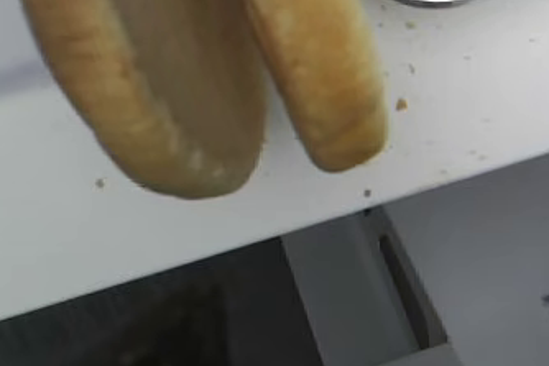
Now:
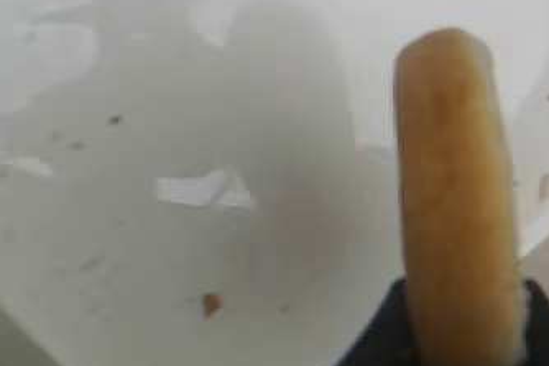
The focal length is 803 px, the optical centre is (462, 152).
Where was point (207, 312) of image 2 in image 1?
out of view
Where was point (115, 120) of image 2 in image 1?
out of view
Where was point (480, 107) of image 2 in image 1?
moved
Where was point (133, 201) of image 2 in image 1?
out of view
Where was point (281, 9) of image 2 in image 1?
out of view
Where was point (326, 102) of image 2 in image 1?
out of view
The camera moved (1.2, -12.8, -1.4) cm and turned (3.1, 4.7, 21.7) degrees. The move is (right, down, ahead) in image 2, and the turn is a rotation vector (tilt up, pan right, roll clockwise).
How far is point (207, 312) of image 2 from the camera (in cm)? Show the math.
Match in image 1: out of view, so can't triangulate
Estimated depth ≈ 22.2 cm
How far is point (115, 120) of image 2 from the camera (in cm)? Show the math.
Match in image 1: out of view, so can't triangulate
Estimated depth ≈ 20.4 cm
